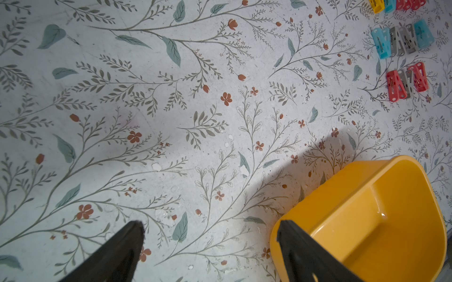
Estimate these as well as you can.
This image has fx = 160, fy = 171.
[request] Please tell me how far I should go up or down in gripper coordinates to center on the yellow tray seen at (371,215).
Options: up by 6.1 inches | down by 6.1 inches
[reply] down by 6.1 inches
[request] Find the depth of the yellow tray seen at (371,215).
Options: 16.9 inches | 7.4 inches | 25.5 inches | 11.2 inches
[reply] 11.2 inches
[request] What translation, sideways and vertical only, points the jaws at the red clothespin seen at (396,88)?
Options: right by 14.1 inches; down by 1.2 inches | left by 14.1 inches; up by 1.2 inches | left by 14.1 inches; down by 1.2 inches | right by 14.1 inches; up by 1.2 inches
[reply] right by 14.1 inches; up by 1.2 inches
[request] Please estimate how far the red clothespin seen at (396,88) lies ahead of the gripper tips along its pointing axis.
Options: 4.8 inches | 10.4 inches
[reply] 10.4 inches
